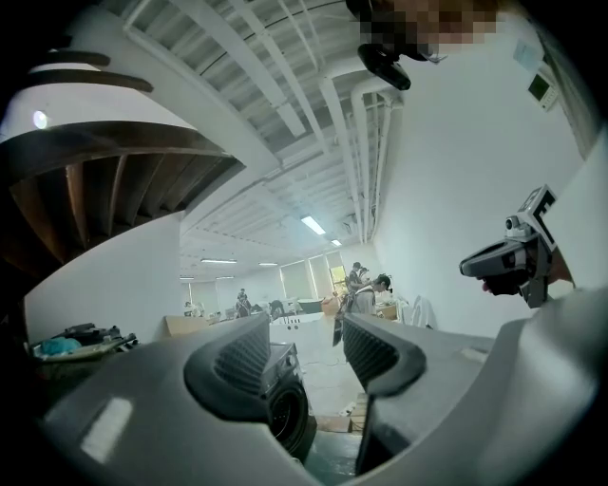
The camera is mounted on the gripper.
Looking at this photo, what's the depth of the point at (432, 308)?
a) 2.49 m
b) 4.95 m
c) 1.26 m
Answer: c)
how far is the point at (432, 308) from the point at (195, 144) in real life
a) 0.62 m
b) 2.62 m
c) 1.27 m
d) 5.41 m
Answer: b)
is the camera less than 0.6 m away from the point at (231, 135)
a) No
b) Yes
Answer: a)
